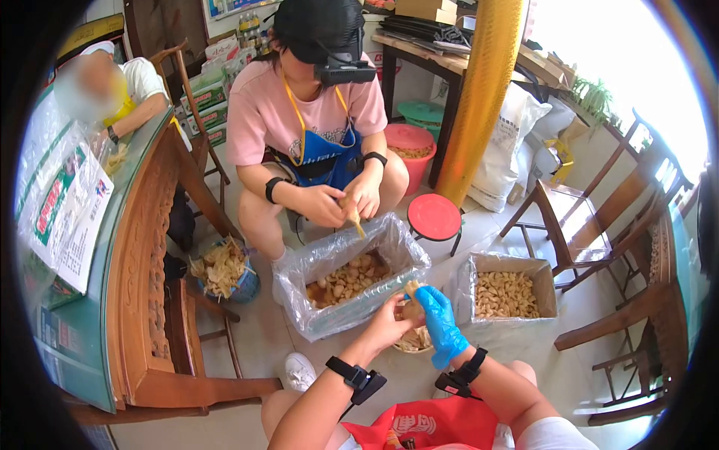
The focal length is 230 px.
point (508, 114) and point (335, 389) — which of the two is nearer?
point (335, 389)

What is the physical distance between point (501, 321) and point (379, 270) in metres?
0.510

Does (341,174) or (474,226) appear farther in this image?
(474,226)

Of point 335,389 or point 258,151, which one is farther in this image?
point 258,151

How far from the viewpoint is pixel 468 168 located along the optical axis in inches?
34.56

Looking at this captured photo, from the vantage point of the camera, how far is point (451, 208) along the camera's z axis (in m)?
0.887

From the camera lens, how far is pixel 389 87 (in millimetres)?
1241

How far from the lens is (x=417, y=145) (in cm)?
105.0

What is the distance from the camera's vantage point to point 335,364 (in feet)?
0.998

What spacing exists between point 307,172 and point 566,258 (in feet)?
3.279

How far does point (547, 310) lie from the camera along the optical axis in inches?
23.46

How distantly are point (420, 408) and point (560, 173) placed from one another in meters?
1.439

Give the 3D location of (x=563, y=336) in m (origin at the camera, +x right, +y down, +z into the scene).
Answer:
(0.952, 0.543, 0.681)

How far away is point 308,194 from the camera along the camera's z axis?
50.9cm

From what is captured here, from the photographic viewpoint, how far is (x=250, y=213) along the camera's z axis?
582mm

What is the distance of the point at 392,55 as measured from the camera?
3.532ft

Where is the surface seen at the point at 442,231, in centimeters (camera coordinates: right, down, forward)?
(29.6, 3.0, 84.7)

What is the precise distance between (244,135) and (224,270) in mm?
490

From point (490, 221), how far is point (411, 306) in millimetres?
936

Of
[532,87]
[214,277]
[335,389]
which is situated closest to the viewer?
[335,389]

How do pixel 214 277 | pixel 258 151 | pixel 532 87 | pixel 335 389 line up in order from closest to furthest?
pixel 335 389 → pixel 258 151 → pixel 214 277 → pixel 532 87

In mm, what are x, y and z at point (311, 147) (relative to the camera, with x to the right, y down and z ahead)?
(-163, -231, 663)

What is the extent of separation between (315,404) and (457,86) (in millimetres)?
1117
